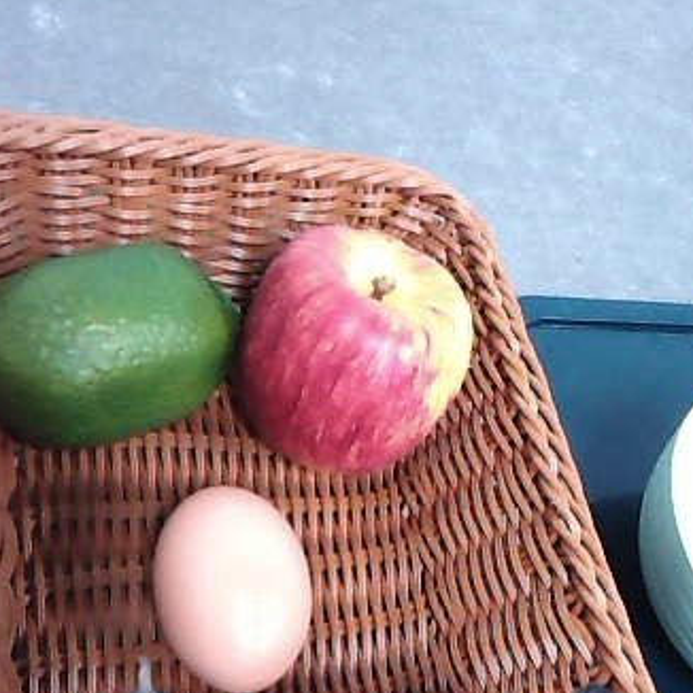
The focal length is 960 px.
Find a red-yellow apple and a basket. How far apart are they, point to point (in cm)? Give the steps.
Red-yellow apple: at (358, 328), depth: about 27.5 cm
Basket: at (462, 577), depth: about 31.5 cm
Gap in the image plane: about 8.2 cm
Depth gap = 31.5 - 27.5 = 4.0 cm
Distance = sqrt(gap in the image plane^2 + depth gap^2) = sqrt(8.2^2 + 4.0^2) = 9.1 cm
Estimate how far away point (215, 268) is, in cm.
33.4
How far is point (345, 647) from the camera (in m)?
0.306
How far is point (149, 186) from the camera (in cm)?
30.7
